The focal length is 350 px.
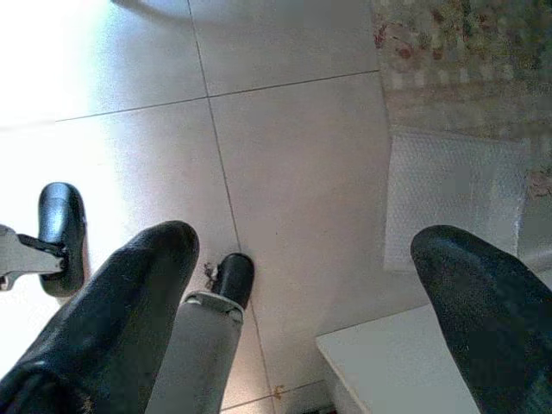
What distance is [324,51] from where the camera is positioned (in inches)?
25.74

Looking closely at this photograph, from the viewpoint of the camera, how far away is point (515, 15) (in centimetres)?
70.9

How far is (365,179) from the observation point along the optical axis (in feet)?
2.20

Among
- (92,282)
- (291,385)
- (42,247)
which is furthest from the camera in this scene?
(291,385)

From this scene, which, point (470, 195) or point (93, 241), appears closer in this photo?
point (93, 241)

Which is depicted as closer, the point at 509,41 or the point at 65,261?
the point at 65,261

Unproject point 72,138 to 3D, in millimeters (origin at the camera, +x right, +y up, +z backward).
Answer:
(-351, 112, -595)

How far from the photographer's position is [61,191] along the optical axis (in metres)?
0.58

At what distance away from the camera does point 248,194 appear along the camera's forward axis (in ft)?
2.11

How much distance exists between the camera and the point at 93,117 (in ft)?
1.97

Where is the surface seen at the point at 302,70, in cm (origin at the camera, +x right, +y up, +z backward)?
(4.7, 24.9, -64.8)

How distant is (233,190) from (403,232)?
340 mm

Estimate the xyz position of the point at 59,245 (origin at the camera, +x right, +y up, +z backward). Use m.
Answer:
(-0.357, -0.068, -0.567)

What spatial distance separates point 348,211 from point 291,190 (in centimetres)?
11.7

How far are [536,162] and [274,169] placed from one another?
21.43 inches

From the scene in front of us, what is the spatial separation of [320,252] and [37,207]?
0.50 m

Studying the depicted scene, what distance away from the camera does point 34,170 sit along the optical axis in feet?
1.93

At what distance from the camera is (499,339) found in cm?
6.7

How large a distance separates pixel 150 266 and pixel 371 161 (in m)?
0.64

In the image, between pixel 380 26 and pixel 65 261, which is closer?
pixel 65 261

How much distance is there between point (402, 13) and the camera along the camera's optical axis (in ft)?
2.21

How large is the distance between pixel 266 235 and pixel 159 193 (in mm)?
205

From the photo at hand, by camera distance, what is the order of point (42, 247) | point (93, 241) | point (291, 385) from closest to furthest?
point (42, 247) → point (93, 241) → point (291, 385)
